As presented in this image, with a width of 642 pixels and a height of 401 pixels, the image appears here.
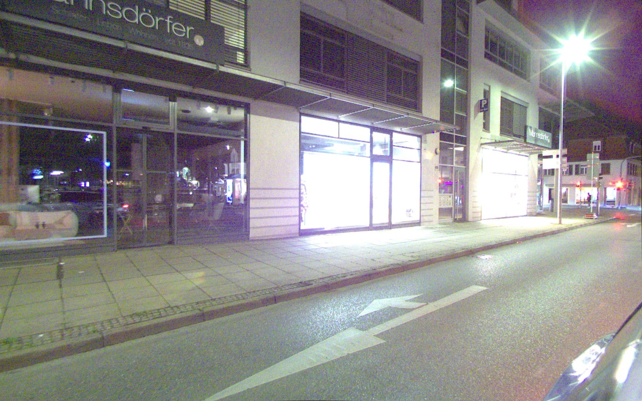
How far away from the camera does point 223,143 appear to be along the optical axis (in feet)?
40.5

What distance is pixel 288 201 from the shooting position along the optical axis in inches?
372

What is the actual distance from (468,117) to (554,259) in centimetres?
981

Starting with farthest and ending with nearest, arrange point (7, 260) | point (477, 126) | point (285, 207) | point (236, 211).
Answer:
point (477, 126), point (236, 211), point (285, 207), point (7, 260)

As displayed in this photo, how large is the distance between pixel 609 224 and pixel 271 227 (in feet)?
58.5

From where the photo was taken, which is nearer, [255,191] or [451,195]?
[255,191]

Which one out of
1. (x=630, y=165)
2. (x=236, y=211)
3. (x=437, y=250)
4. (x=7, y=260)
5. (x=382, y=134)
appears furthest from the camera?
(x=630, y=165)

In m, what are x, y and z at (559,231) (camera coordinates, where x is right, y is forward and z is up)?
(9.82, 13.40, -1.36)

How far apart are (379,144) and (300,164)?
7.67m

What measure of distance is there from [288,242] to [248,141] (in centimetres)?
271

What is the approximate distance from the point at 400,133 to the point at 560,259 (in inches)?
293

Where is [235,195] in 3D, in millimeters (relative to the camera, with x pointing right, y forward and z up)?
(-2825, 11555, 27)

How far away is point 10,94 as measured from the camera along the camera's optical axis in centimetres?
805

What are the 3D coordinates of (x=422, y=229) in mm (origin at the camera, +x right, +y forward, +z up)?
(3825, 11970, -1124)

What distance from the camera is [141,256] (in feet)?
20.7

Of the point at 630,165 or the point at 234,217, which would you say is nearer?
the point at 234,217

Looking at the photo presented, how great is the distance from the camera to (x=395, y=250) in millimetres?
7909

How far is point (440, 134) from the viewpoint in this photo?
1414cm

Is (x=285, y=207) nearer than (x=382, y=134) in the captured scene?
Yes

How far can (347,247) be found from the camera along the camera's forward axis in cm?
820

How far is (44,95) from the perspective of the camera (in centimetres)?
822

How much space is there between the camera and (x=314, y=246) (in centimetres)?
814

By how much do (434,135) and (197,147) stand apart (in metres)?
10.1
